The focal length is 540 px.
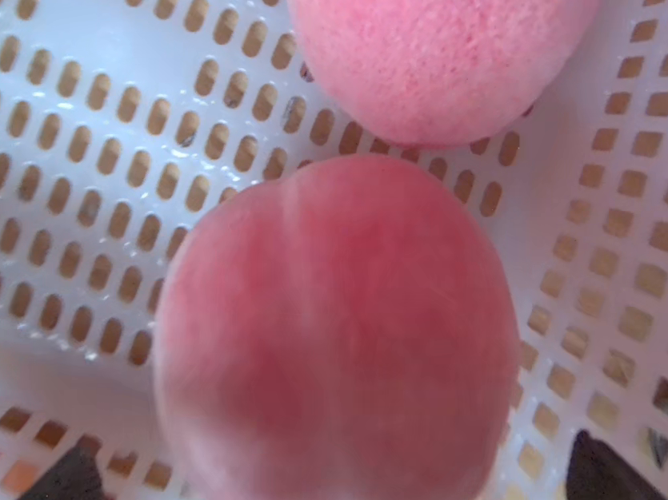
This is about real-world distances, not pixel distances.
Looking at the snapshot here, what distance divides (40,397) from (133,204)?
5.6cm

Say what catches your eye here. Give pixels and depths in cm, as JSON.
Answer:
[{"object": "pink peach", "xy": [334, 347], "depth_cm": 9.9}]

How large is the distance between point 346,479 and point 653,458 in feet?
0.220

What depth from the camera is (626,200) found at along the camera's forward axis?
0.458ft

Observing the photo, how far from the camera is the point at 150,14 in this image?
156 mm

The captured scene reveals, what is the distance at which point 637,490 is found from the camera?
0.276ft

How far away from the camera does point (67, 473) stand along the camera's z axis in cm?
9.4

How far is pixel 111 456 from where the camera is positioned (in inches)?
6.01

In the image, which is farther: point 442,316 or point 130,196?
point 130,196

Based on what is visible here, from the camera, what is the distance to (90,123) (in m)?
0.161

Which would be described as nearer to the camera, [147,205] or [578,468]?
[578,468]

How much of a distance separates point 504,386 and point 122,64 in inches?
5.28

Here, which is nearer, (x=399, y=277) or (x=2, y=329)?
(x=399, y=277)

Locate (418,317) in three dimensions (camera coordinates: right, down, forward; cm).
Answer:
(1.5, 1.1, 10.0)

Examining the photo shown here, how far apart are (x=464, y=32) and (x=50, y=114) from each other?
129mm

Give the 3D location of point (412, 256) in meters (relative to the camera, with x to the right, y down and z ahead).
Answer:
(0.015, 0.001, 0.102)

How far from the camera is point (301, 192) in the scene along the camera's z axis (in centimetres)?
10.7

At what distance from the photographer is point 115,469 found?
15.0 cm
